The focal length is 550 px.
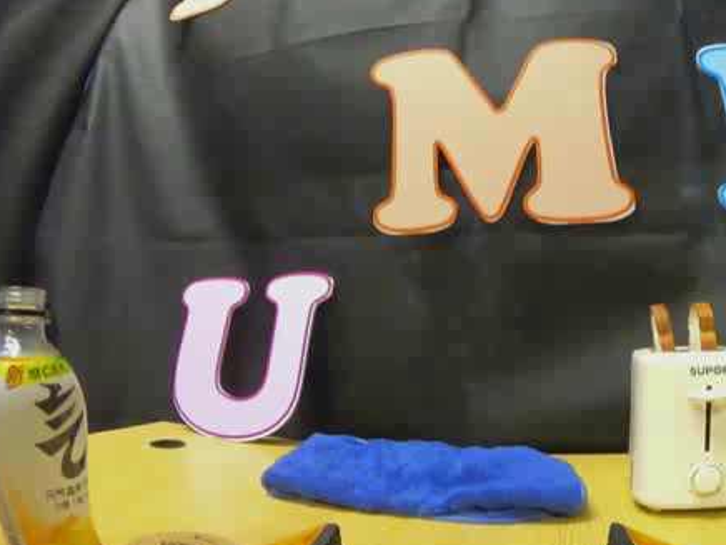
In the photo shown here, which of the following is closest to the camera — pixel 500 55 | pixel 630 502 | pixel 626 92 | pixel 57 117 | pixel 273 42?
pixel 630 502

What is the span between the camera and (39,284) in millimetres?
1097

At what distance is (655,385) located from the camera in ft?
1.328

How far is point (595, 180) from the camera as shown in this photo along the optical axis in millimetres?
672

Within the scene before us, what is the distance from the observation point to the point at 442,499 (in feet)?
1.495

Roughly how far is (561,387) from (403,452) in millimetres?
261

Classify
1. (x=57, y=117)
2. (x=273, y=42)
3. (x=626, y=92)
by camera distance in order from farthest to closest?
(x=57, y=117) > (x=273, y=42) > (x=626, y=92)

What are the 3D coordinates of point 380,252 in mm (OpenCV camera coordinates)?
(26, -34, 804)

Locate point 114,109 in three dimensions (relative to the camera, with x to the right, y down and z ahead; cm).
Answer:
(-59.9, -42.4, 110.1)

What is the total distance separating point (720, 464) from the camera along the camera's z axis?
0.350m

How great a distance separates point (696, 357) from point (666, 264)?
11.16 inches

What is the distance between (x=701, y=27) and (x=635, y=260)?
0.466 metres

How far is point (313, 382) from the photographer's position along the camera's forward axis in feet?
2.717

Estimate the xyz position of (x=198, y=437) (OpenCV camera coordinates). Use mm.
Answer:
(-283, 297, 819)

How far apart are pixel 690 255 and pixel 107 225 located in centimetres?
106.0

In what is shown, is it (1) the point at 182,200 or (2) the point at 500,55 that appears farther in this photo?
(1) the point at 182,200

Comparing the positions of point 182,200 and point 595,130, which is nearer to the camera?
point 595,130

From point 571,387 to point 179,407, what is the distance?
0.650m

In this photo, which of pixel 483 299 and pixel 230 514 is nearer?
pixel 230 514

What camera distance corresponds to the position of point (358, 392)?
800 millimetres

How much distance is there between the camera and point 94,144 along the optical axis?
3.593ft

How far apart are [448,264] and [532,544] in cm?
47.3

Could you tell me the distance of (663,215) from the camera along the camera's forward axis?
0.629m
